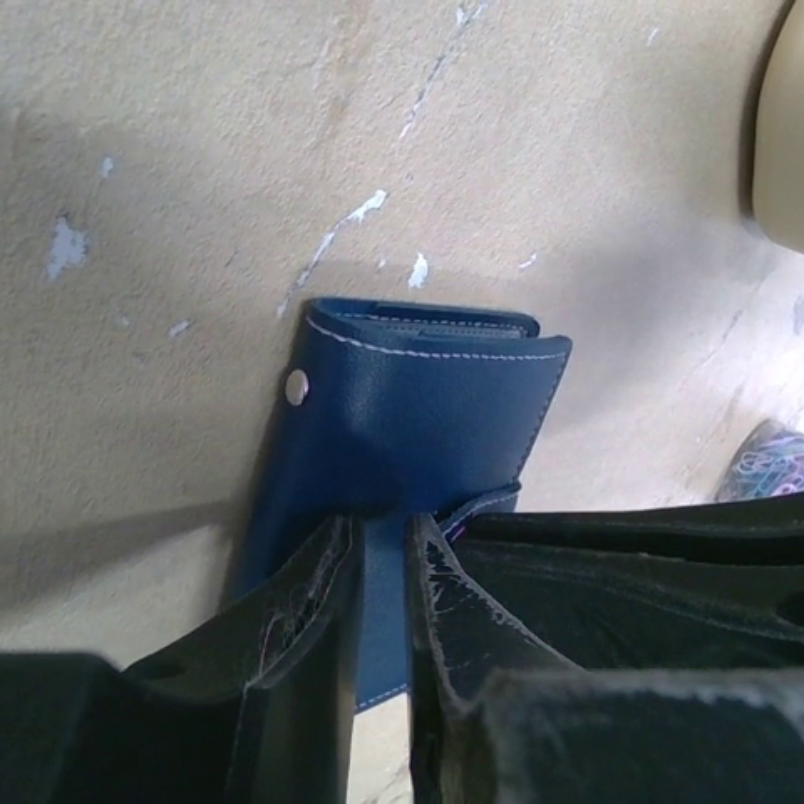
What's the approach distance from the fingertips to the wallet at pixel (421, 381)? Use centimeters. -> 2.0 centimeters
